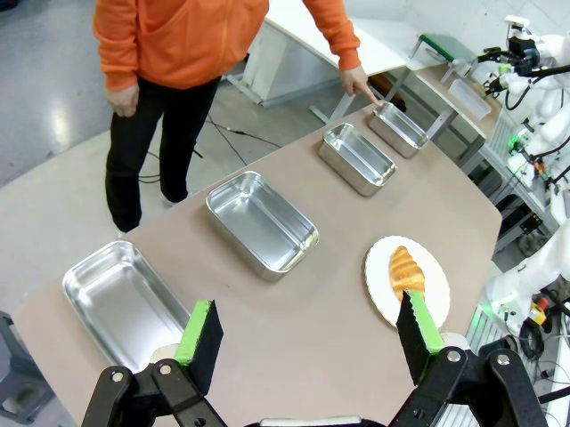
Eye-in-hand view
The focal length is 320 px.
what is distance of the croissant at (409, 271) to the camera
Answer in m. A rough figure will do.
0.60 m
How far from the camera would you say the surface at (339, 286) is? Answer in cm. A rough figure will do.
58 cm
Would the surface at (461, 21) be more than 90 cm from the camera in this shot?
Yep
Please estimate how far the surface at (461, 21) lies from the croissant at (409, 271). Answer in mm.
2841 mm
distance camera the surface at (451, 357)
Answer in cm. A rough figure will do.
9 cm
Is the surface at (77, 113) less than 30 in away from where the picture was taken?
Nope
